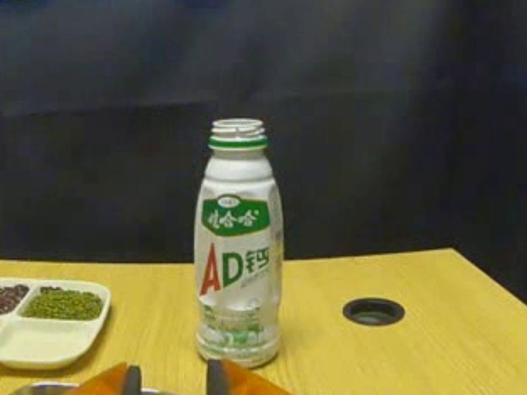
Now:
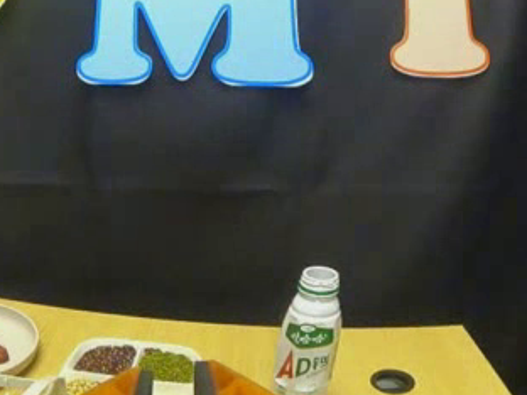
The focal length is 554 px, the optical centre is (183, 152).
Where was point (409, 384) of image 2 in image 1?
[397, 314]
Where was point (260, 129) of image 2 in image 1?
[178, 33]
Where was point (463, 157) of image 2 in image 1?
[419, 55]
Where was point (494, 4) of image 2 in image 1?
out of view
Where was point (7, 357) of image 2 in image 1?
out of view
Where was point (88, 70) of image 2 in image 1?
out of view
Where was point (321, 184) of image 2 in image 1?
[255, 94]
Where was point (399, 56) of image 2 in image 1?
out of view
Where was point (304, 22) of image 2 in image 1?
out of view
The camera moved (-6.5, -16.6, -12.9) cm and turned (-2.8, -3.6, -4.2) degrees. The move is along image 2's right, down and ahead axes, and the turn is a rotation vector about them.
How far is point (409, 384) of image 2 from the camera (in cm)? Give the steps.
Match in image 1: (397, 314)
Lens distortion: too large to triangulate
Depth by eye ≈ 57.8 cm
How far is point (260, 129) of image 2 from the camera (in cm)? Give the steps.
Match in image 1: (178, 33)
Lens distortion: too large to triangulate
Depth by eye ≈ 81.0 cm
